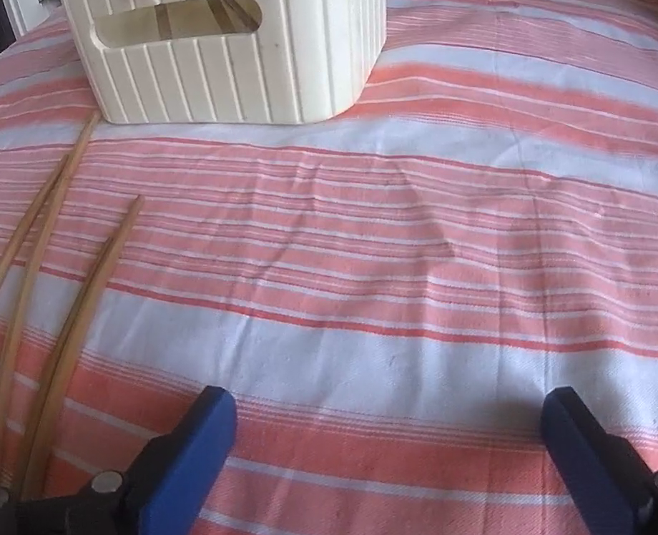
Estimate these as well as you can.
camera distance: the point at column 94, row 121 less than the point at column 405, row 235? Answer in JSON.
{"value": false}
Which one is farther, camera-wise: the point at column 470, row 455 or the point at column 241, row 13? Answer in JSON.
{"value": "point at column 241, row 13"}
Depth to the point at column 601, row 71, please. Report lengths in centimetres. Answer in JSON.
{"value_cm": 21.3}
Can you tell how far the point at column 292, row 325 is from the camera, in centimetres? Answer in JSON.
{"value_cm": 13.2}
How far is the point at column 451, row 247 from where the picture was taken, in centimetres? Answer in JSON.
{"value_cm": 14.2}
